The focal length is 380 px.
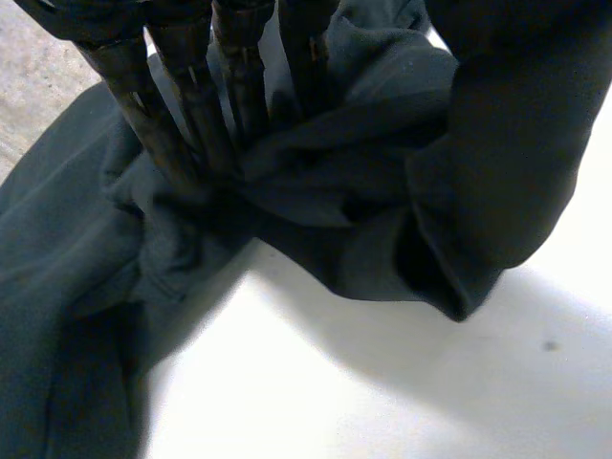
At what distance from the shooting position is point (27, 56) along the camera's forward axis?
53.2 centimetres

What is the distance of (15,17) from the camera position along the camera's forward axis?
1.689 ft

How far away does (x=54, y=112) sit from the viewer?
0.567 metres

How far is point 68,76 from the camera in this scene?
57.1 centimetres

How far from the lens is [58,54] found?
556 mm

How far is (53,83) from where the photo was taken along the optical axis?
1.835 feet

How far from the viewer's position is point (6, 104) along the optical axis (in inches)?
20.78
